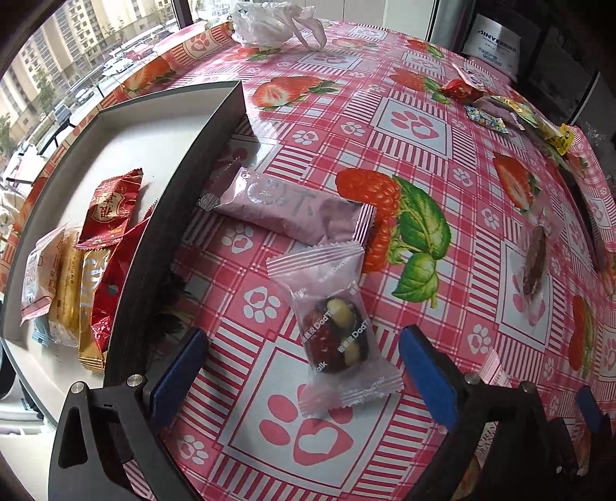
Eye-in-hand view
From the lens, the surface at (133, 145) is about 168 mm away.
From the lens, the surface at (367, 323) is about 97 mm away.
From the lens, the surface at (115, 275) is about 92 mm away.
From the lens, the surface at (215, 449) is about 88 mm away.
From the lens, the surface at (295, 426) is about 95 mm away.
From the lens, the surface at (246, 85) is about 201 mm away.
